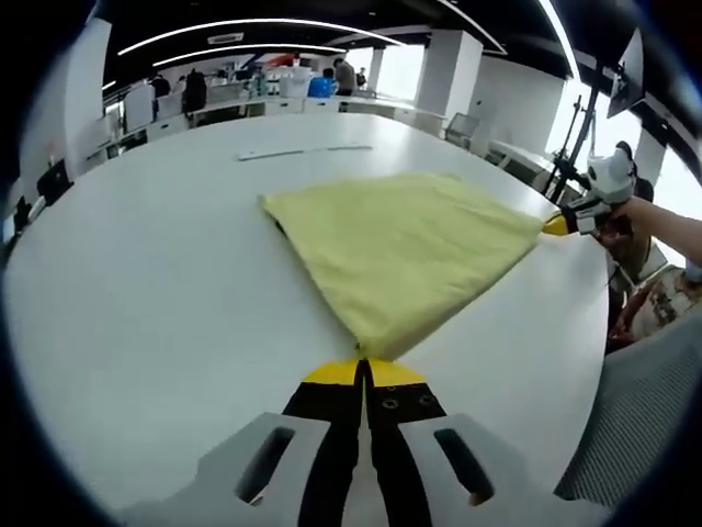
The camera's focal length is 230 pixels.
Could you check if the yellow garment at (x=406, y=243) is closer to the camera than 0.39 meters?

Yes.

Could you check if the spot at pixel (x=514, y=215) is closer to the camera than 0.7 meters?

Yes.

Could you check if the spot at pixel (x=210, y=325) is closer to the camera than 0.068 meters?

No.

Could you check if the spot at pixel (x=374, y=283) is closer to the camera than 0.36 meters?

Yes.

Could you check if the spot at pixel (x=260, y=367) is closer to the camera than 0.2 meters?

Yes.

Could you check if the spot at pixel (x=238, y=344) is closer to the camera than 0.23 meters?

Yes.

